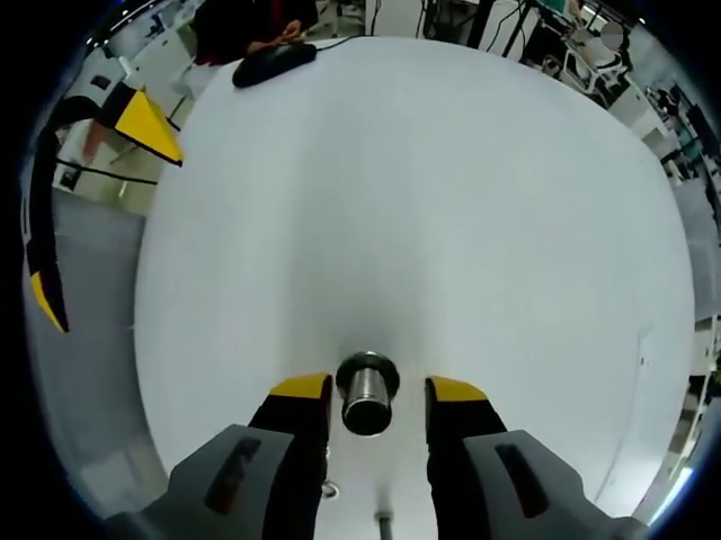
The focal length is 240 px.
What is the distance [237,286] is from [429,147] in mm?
184

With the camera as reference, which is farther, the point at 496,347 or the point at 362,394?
the point at 496,347

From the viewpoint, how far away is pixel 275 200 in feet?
0.537

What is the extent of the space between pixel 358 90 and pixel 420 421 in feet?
0.952

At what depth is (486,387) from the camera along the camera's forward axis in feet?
0.458

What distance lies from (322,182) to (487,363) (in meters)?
0.175

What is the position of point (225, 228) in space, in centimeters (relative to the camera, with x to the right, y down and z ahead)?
(-11.1, -3.7, 16.0)

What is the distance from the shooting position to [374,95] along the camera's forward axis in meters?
0.184

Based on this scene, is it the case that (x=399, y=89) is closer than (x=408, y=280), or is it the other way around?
(x=408, y=280)

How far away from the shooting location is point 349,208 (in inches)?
6.37

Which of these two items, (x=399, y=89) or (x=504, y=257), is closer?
(x=504, y=257)

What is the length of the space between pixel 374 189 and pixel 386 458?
0.193m

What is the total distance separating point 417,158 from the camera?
0.557 feet

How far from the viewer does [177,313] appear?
148 millimetres

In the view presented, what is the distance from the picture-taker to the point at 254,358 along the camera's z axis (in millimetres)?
144

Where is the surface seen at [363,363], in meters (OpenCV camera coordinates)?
(-0.003, 0.048, 0.124)

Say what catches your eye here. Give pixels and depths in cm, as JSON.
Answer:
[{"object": "large steel bolt", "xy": [368, 396], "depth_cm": 8.4}]

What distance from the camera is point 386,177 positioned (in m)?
0.167
